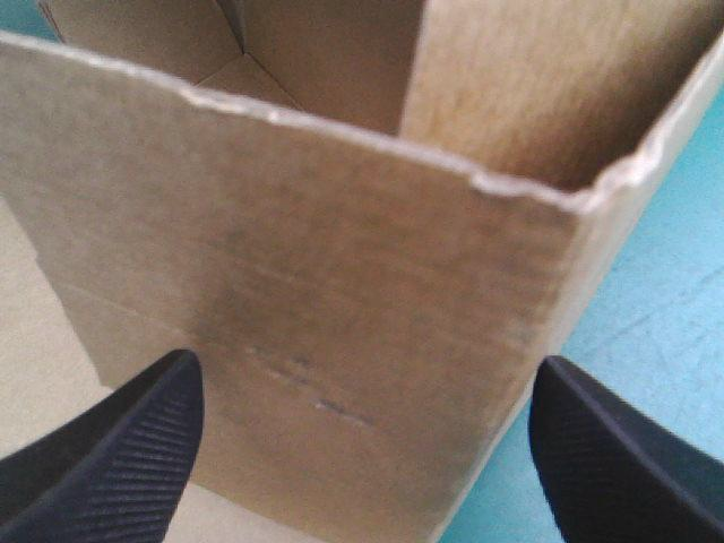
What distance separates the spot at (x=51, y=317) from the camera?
303 millimetres.
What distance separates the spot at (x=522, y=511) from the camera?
219 millimetres.
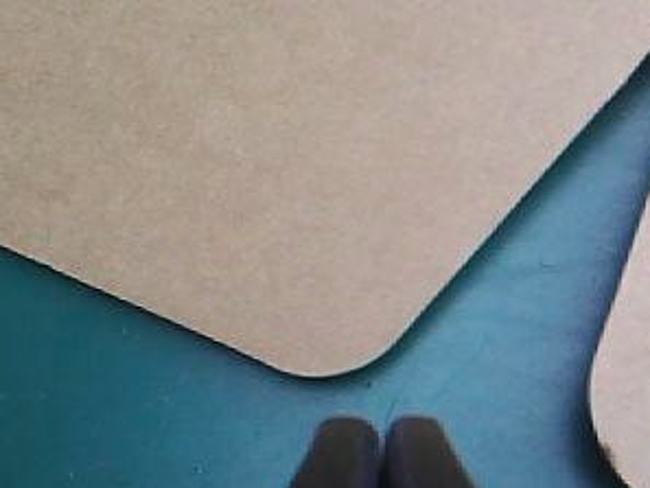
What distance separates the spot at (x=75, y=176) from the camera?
214 millimetres.
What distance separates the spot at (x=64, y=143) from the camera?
215 millimetres.
